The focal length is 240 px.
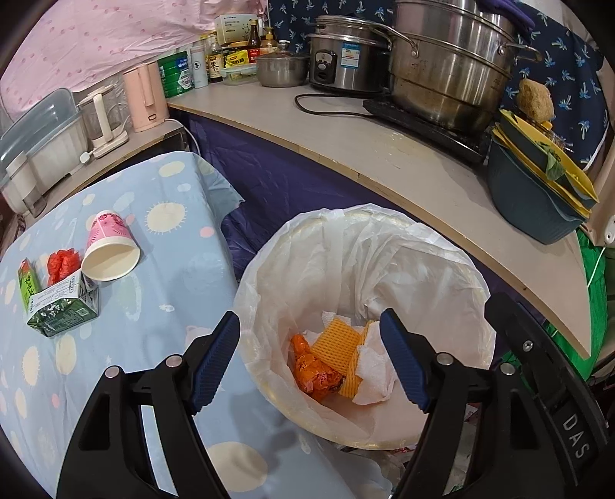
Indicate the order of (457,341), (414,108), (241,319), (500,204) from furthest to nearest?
1. (414,108)
2. (500,204)
3. (457,341)
4. (241,319)

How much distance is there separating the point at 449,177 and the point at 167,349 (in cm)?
45.6

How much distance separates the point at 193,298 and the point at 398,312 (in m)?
0.282

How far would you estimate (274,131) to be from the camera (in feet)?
1.280

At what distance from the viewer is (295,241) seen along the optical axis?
24.7 cm

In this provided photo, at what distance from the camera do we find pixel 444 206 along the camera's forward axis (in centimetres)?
27.8

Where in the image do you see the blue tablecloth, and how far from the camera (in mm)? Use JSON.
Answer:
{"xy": [162, 292], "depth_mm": 222}

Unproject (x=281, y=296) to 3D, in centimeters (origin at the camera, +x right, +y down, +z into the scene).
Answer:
(-3.0, 5.4, 26.4)

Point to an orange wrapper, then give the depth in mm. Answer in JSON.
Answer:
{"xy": [315, 372], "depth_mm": 306}

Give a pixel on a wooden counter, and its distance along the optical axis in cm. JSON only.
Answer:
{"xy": [384, 154], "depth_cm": 35.3}

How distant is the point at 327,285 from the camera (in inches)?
13.53

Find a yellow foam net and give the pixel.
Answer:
(338, 346)

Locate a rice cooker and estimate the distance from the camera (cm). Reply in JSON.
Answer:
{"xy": [346, 58], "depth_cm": 47.8}

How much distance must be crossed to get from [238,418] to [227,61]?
1124 mm

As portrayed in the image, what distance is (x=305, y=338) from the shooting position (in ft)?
1.262

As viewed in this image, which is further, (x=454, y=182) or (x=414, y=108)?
(x=414, y=108)

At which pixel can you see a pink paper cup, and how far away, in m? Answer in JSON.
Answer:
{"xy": [110, 248], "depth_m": 0.205}

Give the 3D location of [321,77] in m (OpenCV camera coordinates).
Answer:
(0.037, -0.493, 0.550)

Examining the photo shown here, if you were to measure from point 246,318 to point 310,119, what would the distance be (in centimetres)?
41.4

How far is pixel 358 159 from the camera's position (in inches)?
13.12

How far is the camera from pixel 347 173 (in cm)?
32.3

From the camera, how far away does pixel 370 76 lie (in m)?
0.531

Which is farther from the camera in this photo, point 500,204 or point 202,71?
point 202,71
